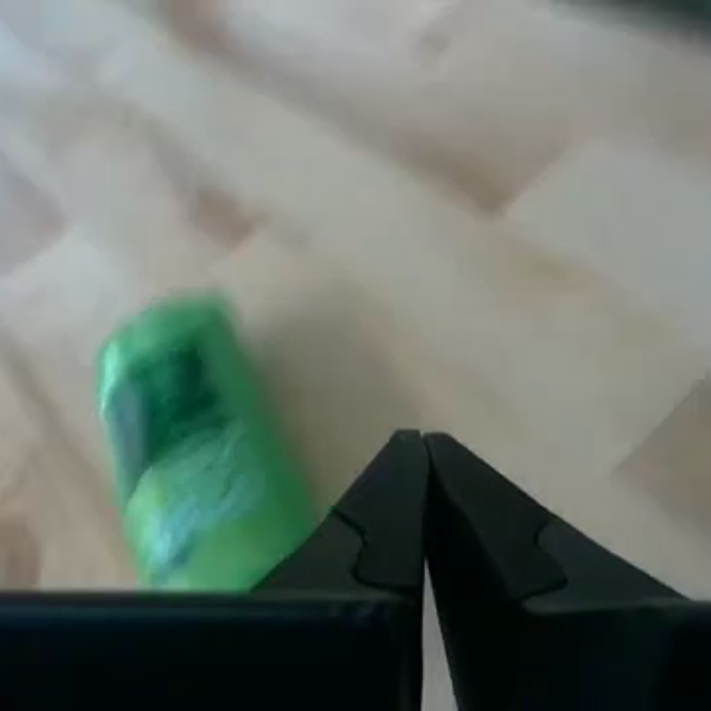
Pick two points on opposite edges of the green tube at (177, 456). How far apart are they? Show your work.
Actual span ≈ 3.7 cm
Endpoints: (112, 482), (274, 418)
Apparent span = √((274 − 112)² + (482 − 418)²) = 174 px
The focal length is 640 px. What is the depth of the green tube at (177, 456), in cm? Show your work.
Depth = focal length × actual span / apparent span = 640 × 3.7 / 174 = 13.6 cm
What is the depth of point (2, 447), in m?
0.181
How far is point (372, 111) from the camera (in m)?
0.221
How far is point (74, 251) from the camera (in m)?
0.221
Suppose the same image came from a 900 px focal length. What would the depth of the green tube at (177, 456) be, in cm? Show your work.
Depth = focal length × actual span / apparent span = 900 × 3.7 / 174 = 19.1 cm
